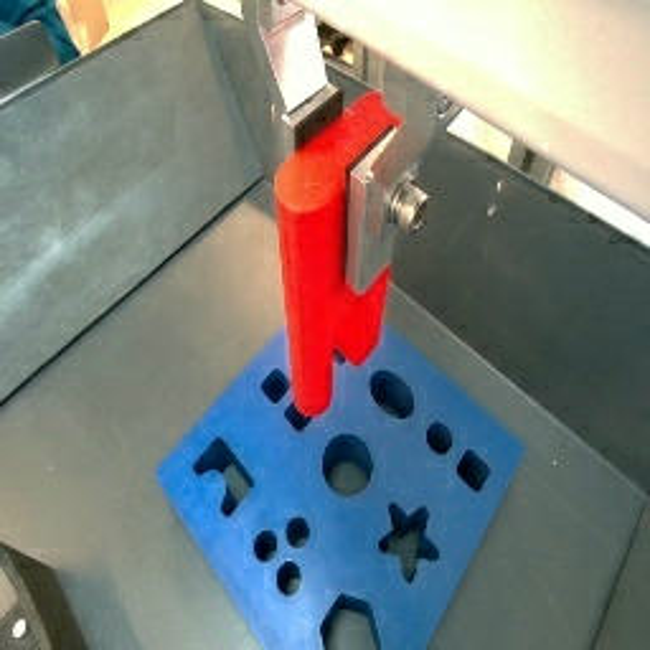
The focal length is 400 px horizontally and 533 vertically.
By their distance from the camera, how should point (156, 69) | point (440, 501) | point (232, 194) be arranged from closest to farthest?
point (440, 501), point (156, 69), point (232, 194)

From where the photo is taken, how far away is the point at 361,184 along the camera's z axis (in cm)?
11.5

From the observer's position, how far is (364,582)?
0.965ft

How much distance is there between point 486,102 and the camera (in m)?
0.069

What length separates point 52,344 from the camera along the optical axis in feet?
1.504

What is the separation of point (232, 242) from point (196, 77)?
170mm

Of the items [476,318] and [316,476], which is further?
[476,318]

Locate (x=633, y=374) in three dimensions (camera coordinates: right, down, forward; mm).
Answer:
(269, 32, 334)

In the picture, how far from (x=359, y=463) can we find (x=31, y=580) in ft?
0.913

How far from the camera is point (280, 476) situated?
33.4cm

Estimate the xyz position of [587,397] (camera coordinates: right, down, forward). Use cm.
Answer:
(25.3, 5.1, 36.8)

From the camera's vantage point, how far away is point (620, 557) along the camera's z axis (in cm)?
33.9

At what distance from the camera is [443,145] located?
0.385 metres

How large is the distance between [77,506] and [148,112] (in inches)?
13.81

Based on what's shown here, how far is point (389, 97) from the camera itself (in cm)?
10.0

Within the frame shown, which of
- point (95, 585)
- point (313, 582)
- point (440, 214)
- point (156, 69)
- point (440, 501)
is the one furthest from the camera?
point (156, 69)

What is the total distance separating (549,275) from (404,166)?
0.310 metres

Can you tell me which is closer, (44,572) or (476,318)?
(44,572)

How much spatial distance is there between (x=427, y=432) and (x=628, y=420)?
0.586 feet

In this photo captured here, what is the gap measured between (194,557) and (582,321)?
38.2 cm

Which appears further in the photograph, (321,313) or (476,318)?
(476,318)

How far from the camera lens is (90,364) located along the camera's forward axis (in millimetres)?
455

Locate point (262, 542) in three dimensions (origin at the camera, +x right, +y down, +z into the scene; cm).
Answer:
(-4.5, 13.3, 32.1)
